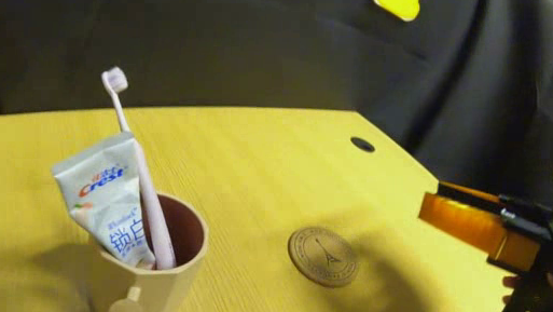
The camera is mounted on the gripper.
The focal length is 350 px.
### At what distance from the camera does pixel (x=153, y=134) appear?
Roughly 45.7 cm.

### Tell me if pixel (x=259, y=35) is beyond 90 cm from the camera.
no

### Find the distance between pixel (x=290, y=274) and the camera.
Roughly 33.4 cm from the viewpoint.

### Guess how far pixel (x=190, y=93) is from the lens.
The depth is 51.2 cm.

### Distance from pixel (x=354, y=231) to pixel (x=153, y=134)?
About 31.0 cm.

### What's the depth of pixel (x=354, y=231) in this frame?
Its depth is about 43.9 cm.

